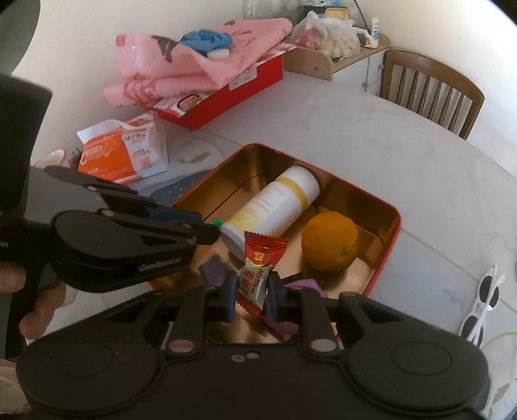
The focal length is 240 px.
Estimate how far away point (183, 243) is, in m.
0.14
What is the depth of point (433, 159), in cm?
30.3
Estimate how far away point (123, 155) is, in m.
0.30
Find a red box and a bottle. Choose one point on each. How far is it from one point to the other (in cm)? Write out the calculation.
Red box: pixel (270, 72), depth ≈ 46.2 cm
Bottle: pixel (268, 215), depth ≈ 21.7 cm
Gap in the image plane ≈ 32.8 cm
Depth gap = 46.2 - 21.7 = 24.5 cm
Straight-line distance = √(gap in the image plane² + depth gap²) = √(32.8² + 24.5²) = 40.9 cm
